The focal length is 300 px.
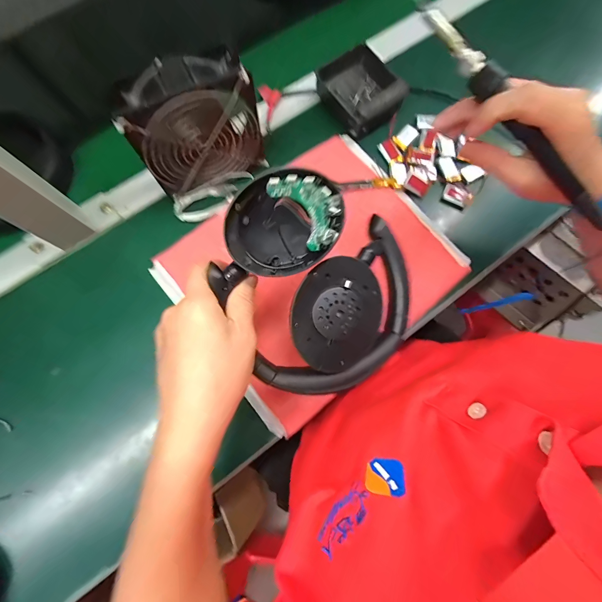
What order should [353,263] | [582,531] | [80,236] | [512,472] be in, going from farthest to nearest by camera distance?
[80,236] → [353,263] → [512,472] → [582,531]

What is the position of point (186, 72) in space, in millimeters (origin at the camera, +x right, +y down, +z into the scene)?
(-95, -189, 249)

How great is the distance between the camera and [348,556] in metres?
0.172

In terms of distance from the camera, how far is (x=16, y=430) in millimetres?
296

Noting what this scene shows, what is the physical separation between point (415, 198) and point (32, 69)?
0.951 meters

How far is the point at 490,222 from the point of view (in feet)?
1.203

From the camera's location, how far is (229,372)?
0.636 ft

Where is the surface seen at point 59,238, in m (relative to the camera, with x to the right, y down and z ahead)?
(-0.253, -0.065, 0.315)

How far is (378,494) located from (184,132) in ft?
1.079

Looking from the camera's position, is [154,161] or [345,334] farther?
[154,161]

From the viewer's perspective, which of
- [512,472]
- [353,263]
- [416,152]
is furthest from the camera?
[416,152]

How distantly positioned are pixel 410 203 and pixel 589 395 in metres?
0.248

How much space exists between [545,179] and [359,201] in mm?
170

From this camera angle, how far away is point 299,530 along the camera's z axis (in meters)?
0.215

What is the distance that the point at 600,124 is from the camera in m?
0.700

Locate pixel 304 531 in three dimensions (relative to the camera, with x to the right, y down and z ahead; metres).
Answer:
(0.002, 0.162, 0.212)

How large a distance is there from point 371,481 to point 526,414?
0.339 feet

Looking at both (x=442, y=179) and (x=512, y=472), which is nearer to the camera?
(x=512, y=472)

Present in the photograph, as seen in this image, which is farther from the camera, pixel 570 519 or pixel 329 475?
pixel 329 475

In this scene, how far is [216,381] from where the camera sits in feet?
0.616

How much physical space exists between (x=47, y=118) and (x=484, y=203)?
40.05 inches

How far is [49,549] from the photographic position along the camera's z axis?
0.966 ft

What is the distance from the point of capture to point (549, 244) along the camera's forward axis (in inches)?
19.38
